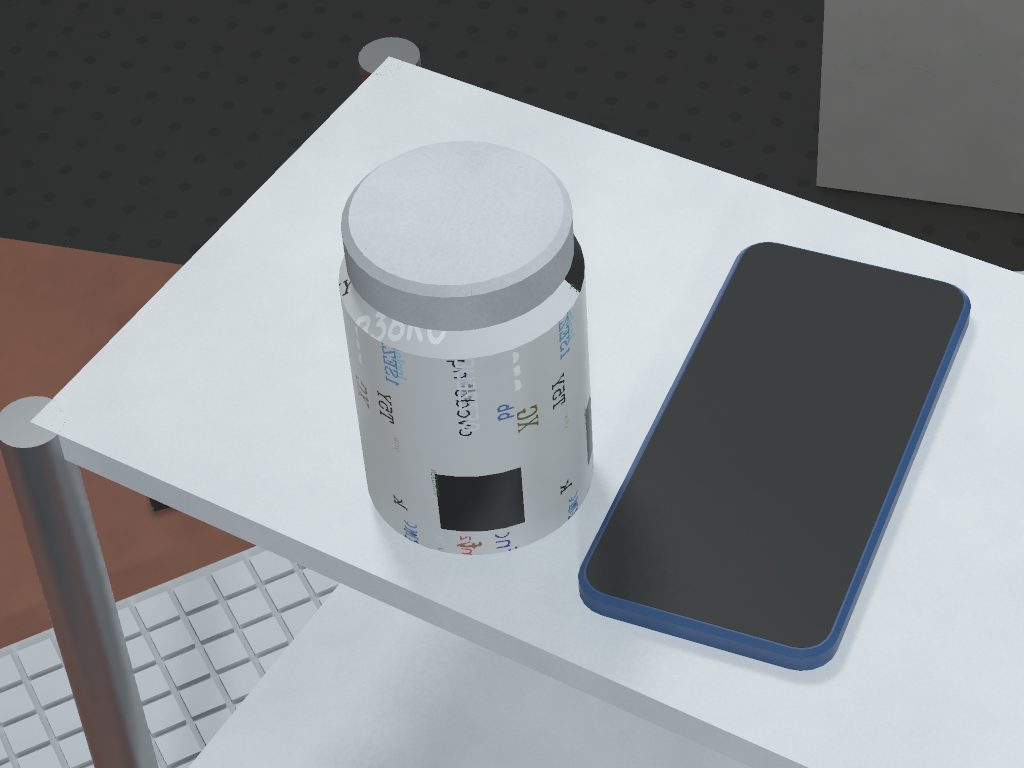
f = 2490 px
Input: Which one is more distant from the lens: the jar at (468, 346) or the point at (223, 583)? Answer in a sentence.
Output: That would be the point at (223, 583).
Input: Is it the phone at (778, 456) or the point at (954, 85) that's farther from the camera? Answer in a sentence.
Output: The point at (954, 85) lies farther out.
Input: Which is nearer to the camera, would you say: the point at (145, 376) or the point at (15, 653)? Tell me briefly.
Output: Going with the point at (145, 376).
